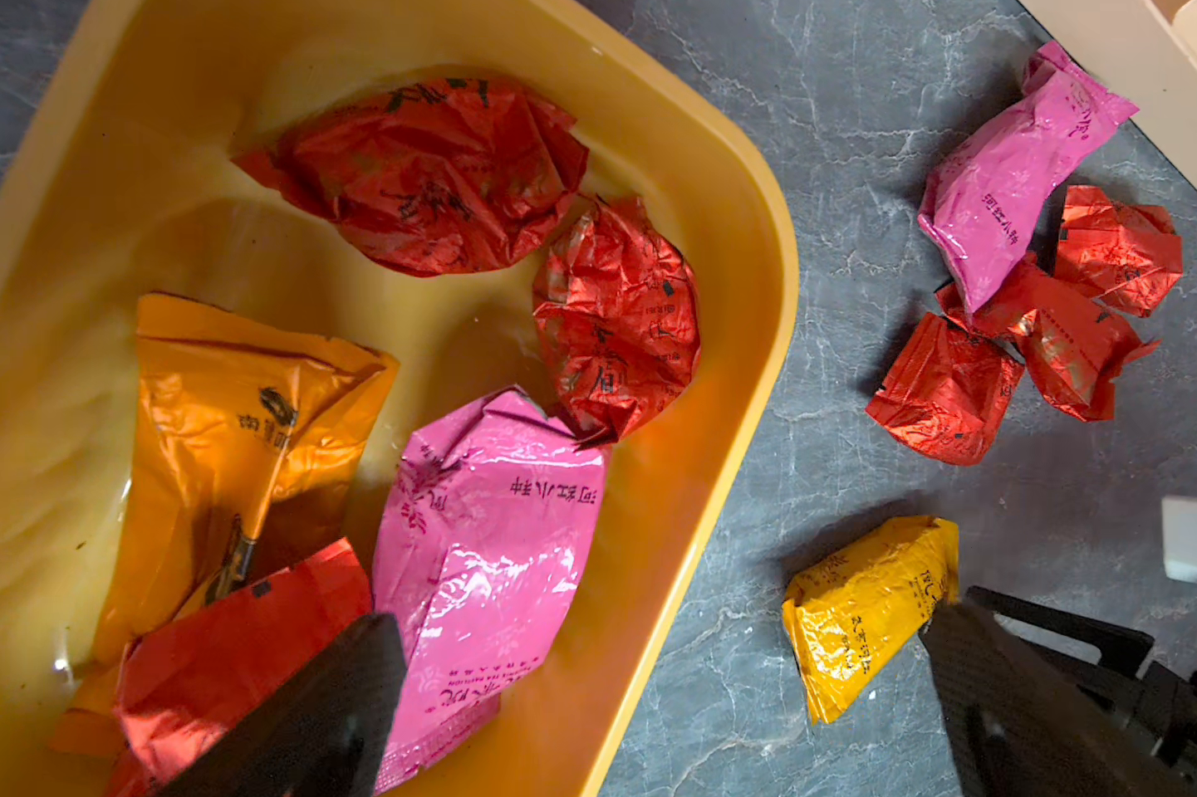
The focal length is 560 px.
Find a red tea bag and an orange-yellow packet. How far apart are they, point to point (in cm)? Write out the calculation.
Red tea bag: pixel (943, 397), depth ≈ 24.6 cm
Orange-yellow packet: pixel (860, 601), depth ≈ 24.6 cm
Difference in the image plane ≈ 9.2 cm
Depth difference = 24.6 - 24.6 = 0.0 cm
Total distance = √(difference in the image plane² + depth difference²) = √(9.2² + 0.0²) = 9.2 cm
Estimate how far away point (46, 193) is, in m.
0.097
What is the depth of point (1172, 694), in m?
0.226
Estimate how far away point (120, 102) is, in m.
0.104
